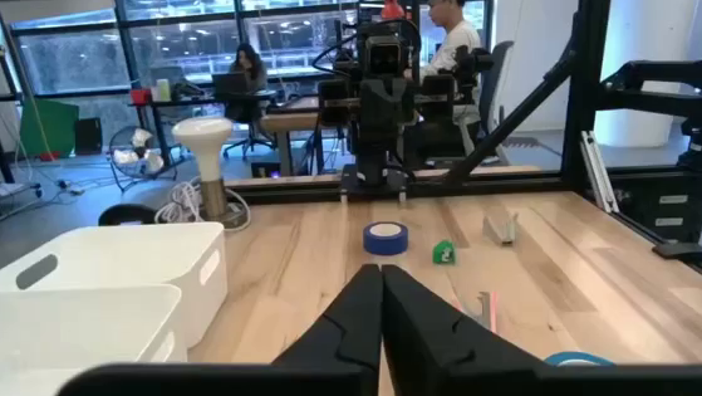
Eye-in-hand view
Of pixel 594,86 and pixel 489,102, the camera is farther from pixel 489,102.
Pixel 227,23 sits 426.4 cm from the camera.
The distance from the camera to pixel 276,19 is 427.1 cm.
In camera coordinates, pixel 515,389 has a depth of 4.0 cm.
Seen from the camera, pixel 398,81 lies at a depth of 55.0 cm.
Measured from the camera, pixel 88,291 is 33.4 cm away.
